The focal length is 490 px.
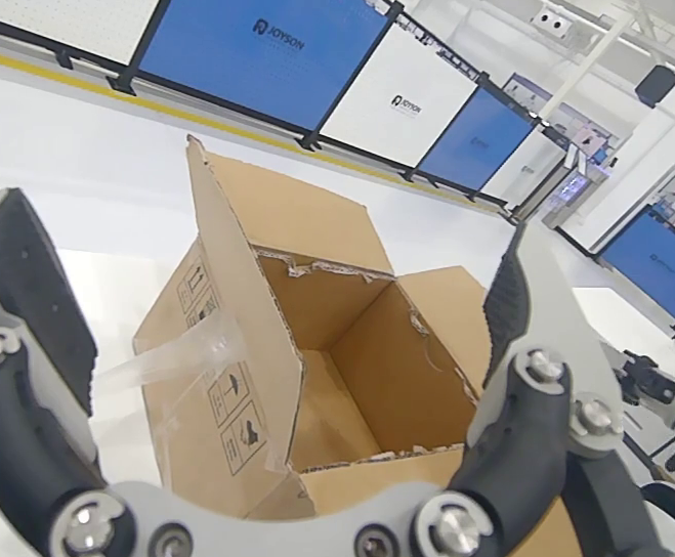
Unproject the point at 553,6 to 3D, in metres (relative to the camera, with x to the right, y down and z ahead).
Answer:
(3.653, -4.544, 8.000)

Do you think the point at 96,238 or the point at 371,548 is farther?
the point at 96,238

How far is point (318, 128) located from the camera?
135.77 inches

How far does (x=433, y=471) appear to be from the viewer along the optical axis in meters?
0.425

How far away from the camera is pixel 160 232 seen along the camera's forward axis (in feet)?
5.739

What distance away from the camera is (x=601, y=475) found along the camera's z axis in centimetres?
10.9

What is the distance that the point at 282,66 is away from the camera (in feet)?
9.412

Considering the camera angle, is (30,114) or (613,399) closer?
(613,399)

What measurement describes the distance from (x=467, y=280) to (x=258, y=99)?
8.545 ft

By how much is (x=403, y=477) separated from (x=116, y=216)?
1.550 metres

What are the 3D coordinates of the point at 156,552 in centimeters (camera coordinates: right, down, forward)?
(-2.8, 4.3, 7.9)

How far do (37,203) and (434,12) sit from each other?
9.035 meters

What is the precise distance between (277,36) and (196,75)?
534 millimetres

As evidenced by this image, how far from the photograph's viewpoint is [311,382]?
0.670 metres

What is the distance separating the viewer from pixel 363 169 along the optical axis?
398.0cm

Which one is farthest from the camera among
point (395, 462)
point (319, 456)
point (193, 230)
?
point (193, 230)

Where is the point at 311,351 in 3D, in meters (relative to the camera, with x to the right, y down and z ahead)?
(-0.036, 0.102, 0.716)

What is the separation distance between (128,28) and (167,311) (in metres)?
2.266

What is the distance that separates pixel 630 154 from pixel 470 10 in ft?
13.127

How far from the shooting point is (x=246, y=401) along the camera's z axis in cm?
37.5

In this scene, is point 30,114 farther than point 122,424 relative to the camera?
Yes

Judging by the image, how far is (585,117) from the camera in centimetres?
786.4

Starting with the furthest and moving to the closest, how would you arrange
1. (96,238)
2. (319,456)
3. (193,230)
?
1. (193,230)
2. (96,238)
3. (319,456)
